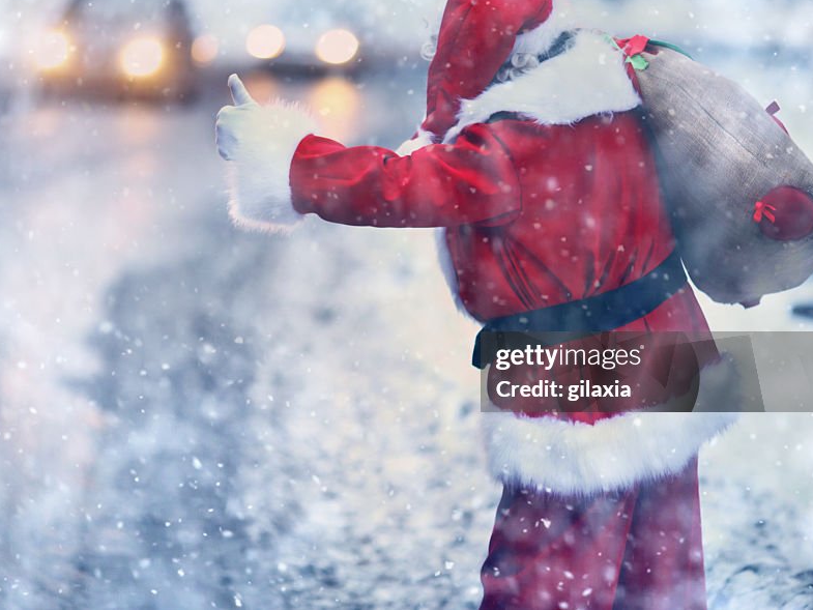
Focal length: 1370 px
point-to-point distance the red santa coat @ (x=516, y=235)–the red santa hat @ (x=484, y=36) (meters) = 0.4
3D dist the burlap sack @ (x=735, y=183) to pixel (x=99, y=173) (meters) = 1.3
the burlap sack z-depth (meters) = 2.7
